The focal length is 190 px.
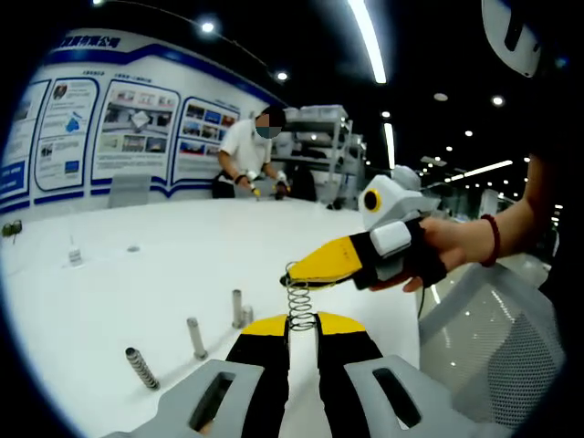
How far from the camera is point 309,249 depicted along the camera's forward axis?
1.882 ft

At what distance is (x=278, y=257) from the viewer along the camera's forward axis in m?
0.48

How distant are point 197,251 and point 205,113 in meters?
2.35

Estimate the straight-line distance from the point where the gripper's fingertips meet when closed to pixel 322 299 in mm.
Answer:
226

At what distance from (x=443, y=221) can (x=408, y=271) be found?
71 mm

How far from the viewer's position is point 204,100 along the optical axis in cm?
190.5

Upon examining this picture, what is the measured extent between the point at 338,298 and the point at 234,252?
0.28 m

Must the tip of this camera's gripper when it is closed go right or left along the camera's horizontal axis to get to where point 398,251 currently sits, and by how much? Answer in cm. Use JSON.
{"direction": "right", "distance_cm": 7.7}

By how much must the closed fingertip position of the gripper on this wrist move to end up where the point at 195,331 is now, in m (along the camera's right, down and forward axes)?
(-0.103, 0.048, 0.034)

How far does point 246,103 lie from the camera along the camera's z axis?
251.9 centimetres

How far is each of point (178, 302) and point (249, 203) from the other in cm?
108.1

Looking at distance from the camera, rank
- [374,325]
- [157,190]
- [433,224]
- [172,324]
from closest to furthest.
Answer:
[433,224] → [172,324] → [374,325] → [157,190]

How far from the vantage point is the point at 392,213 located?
7.41 inches

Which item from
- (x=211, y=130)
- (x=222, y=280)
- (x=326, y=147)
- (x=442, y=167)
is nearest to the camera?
(x=222, y=280)

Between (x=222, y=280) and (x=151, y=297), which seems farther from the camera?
(x=222, y=280)

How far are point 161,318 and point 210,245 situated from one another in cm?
29.3

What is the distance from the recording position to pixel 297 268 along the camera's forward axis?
0.418 feet

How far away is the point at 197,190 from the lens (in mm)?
2272

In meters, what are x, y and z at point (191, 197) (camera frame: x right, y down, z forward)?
(-1.368, -0.336, 2.216)

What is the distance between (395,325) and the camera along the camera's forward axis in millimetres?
257

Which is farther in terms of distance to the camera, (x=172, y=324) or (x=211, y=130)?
(x=211, y=130)

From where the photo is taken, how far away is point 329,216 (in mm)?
1194

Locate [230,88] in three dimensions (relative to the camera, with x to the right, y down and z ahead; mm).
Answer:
(-955, -1923, 2155)

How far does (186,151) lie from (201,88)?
0.86 metres

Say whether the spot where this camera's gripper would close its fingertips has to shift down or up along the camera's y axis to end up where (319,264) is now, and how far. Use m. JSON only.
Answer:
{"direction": "up", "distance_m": 0.031}

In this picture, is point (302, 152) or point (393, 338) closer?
point (393, 338)

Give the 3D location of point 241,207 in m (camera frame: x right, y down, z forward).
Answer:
(-0.325, -0.093, 1.092)
